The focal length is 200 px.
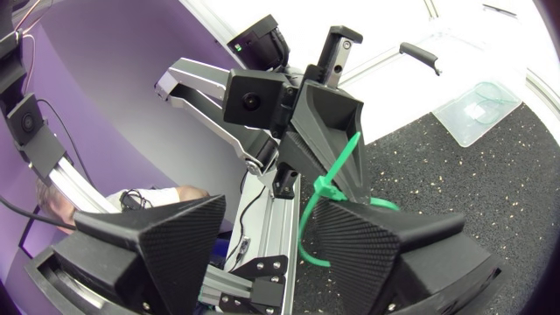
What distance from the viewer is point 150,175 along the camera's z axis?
1.174 metres

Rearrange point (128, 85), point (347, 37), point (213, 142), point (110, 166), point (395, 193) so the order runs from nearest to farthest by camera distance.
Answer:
point (347, 37) → point (395, 193) → point (110, 166) → point (128, 85) → point (213, 142)

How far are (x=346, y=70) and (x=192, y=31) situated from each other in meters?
1.950

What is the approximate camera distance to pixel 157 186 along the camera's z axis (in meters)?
1.199

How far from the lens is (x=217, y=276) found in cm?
22.1

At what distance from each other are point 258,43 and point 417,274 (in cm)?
21.1

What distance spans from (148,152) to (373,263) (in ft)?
4.768

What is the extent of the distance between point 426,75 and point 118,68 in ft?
5.959

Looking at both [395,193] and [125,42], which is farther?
[125,42]

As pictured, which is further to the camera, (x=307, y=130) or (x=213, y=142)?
(x=213, y=142)

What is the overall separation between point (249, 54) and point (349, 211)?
180 millimetres

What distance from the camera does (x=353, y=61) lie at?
652 millimetres

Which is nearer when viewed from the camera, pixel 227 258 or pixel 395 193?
pixel 395 193

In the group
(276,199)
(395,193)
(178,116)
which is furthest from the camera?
(178,116)

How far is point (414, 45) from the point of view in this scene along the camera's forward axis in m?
0.219

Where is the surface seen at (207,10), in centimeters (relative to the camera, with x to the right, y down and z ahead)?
(-22.7, -48.6, 55.9)

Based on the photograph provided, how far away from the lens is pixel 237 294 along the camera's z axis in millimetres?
229

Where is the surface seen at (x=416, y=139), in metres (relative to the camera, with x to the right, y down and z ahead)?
(0.292, -0.016, 0.323)

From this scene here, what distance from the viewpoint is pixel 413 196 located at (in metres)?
0.262

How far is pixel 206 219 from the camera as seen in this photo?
8.5cm

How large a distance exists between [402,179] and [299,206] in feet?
0.743

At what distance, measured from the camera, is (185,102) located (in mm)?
364

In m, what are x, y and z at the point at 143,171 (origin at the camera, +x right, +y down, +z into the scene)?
(-0.867, 0.159, 1.145)
